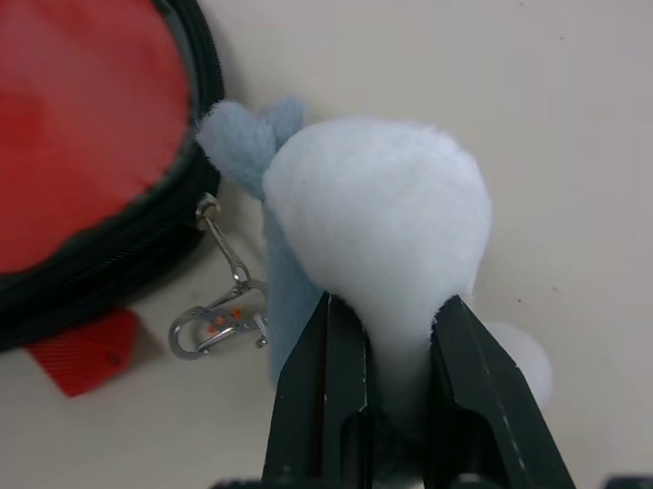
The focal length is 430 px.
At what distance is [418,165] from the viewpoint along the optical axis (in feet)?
0.244

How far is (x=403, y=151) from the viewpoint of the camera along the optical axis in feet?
0.249

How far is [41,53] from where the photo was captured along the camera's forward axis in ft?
0.496

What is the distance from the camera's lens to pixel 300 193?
0.253 feet

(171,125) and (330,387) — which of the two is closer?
(330,387)

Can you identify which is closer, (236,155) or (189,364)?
(236,155)

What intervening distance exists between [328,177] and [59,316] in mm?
103

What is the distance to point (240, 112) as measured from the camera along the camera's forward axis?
10.1 centimetres

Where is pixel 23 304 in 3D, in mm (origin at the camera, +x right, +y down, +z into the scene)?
(-89, 18, 127)

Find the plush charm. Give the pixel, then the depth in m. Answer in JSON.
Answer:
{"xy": [379, 220], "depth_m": 0.069}

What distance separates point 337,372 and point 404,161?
37mm

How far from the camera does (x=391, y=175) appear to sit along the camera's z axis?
7.3 cm

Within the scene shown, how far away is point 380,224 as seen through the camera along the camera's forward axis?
0.069m

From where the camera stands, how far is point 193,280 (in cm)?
14.9

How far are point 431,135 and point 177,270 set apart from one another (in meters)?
0.101

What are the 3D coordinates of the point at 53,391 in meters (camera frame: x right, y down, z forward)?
(-0.080, 0.043, 0.127)

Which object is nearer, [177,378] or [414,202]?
[414,202]

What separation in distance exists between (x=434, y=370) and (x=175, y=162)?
11.7cm
